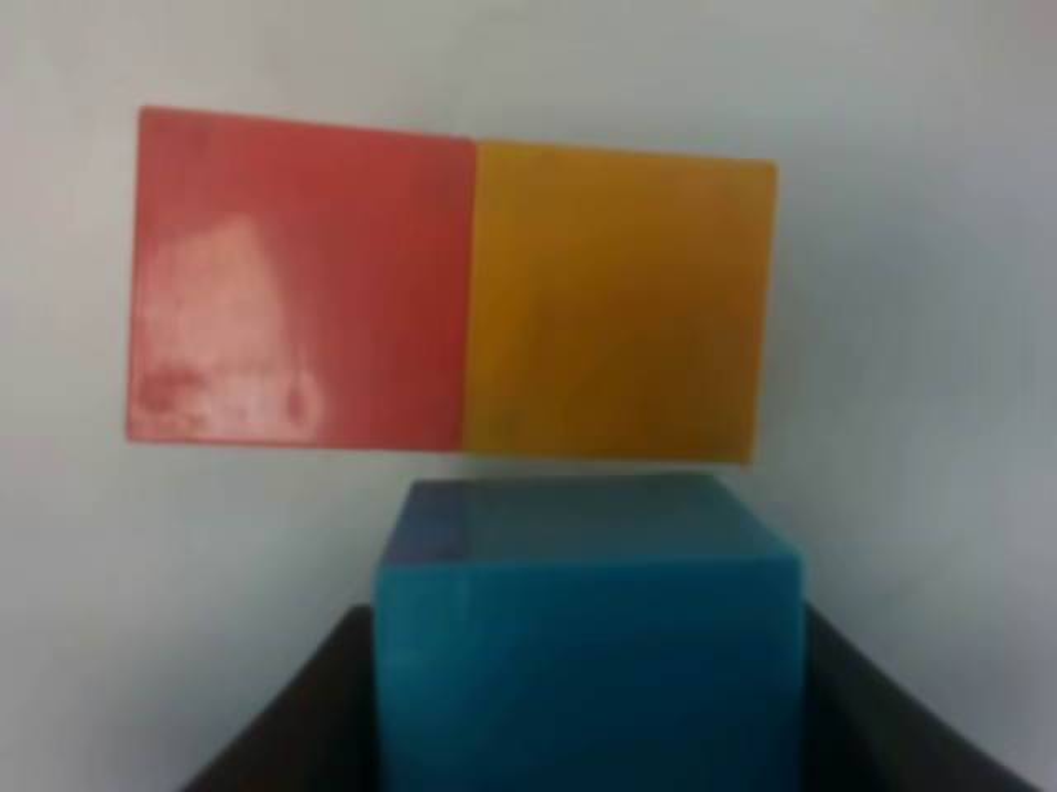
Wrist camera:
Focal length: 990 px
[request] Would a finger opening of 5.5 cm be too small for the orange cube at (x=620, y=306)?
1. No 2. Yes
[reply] 1
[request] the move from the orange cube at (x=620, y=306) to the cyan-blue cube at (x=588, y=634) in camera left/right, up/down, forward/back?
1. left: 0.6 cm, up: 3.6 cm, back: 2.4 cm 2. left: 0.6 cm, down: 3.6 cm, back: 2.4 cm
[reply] 2
